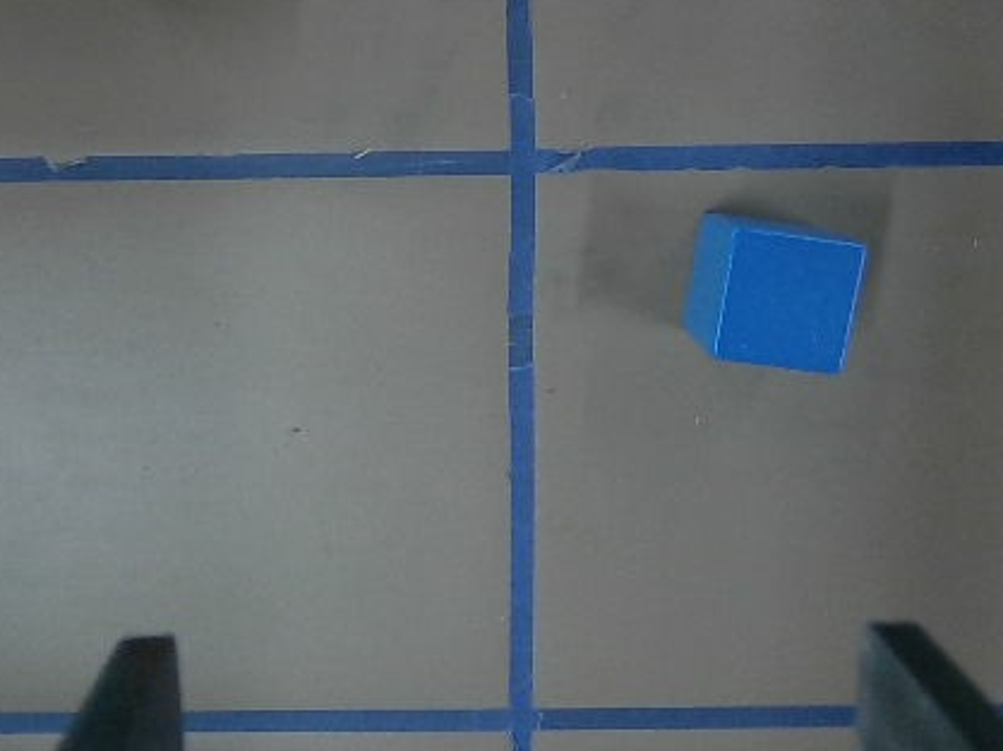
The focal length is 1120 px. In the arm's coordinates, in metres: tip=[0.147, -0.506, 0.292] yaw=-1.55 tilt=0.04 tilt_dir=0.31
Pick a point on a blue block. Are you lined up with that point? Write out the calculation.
Blue block: at (773, 286)
Where the gripper would land: (470, 341)
Offset right in the image ≈ 0.108 m
Offset up in the image ≈ 0.026 m
Image right, in the arm's axes = (cos(yaw), sin(yaw)) = (cos(-1.55), sin(-1.55)) = (0.021, -1.000)
Image up, in the arm's axes = (-sin(yaw), cos(yaw)) = (1.000, 0.021)
Move = offset right * image right + offset up * image up = 0.108 * (0.021, -1.000) + 0.026 * (1.000, 0.021) = (0.028, -0.107) m
Target = tip + move = (0.147, -0.506) + (0.028, -0.107) = (0.175, -0.613) m
Distance to move = sqrt(0.028^2 + (-0.107)^2) = 0.111 m
Lined up (within 0.02 m)? 0.111 >= 0.02, so no
